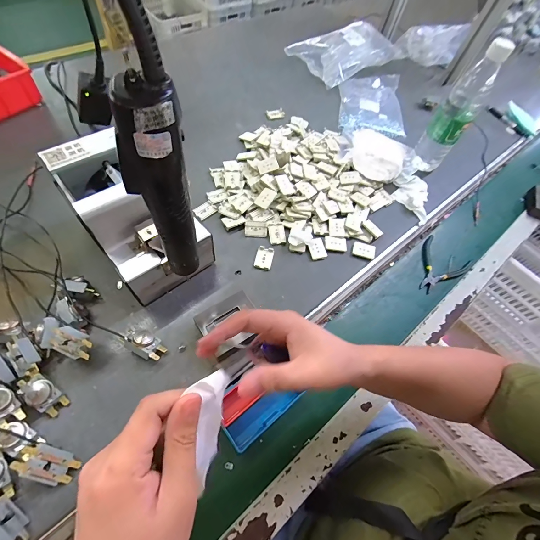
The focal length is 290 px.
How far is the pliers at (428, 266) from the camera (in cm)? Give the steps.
Opposite edges: (424, 241), (468, 270)
Real span across the view ≈ 10.1 cm
Span in pixels = sqrt((468 - 424)^2 + (270 - 241)^2) = 53 px
Depth = focal length * real span / span in pixels = 290 * 10.1 / 53 = 55.3 cm
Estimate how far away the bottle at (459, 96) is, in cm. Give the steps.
Opposite edges: (510, 40), (414, 167)
Real span across the view ≈ 29.7 cm
Span in pixels = sqrt((510 - 414)^2 + (167 - 40)^2) = 159 px
Depth = focal length * real span / span in pixels = 290 * 29.7 / 159 = 54.2 cm
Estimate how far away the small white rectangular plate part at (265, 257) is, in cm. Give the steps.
Opposite edges: (270, 247), (264, 270)
Real span across the view ≈ 4.0 cm
Span in pixels = sqrt((270 - 264)^2 + (270 - 247)^2) = 24 px
Depth = focal length * real span / span in pixels = 290 * 4.0 / 24 = 48.3 cm
